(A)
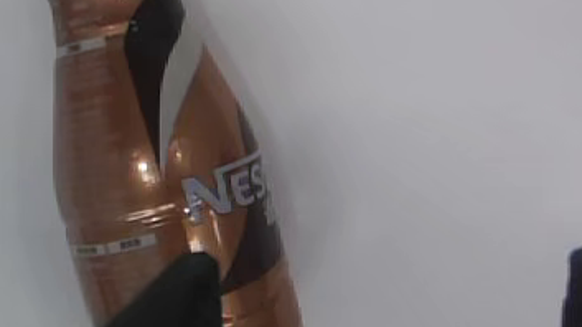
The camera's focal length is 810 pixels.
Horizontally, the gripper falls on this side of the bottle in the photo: right
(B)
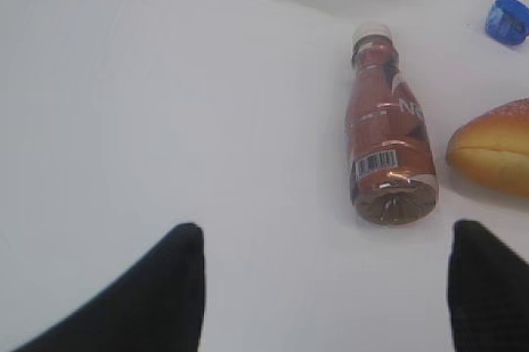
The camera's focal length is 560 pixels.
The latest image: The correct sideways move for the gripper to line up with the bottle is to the right.
